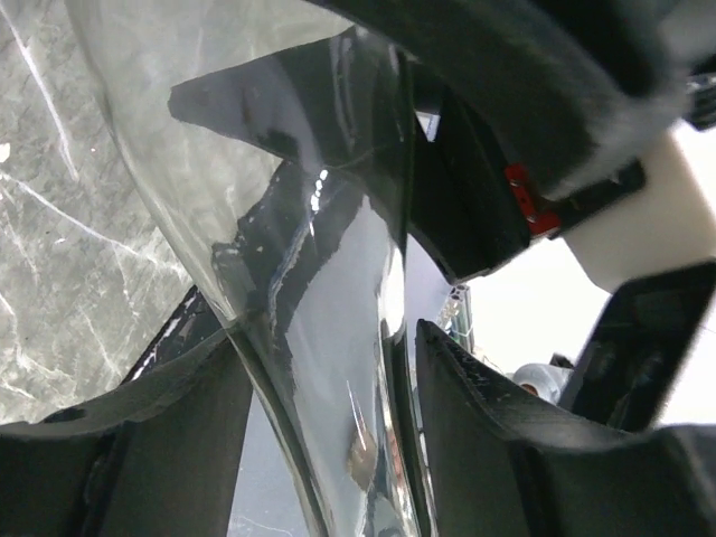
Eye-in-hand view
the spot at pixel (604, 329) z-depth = 118 millimetres
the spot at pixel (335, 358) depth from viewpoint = 126 millimetres
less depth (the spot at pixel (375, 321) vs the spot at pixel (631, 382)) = The spot at pixel (631, 382)
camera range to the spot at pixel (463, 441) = 87 millimetres
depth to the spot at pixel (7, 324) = 219 millimetres
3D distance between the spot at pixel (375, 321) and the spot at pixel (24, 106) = 178 millimetres
